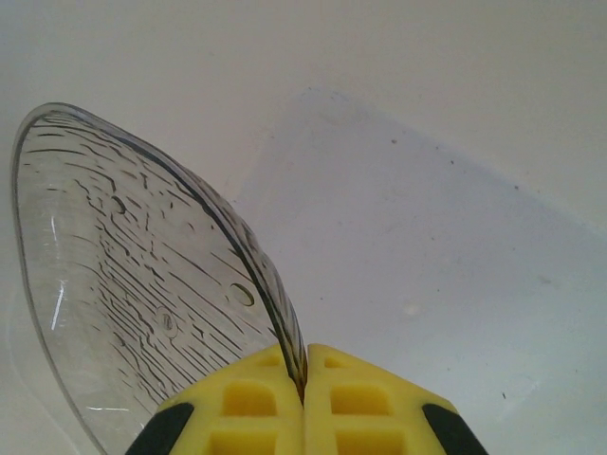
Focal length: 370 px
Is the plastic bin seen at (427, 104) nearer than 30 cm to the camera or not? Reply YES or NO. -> YES
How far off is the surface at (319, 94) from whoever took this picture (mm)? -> 242 mm
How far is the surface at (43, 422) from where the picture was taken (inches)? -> 14.4 in
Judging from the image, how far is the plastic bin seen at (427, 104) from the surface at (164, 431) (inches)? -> 8.4 in
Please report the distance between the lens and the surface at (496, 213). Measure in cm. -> 21.0 cm
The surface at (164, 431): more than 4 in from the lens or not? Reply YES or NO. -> NO
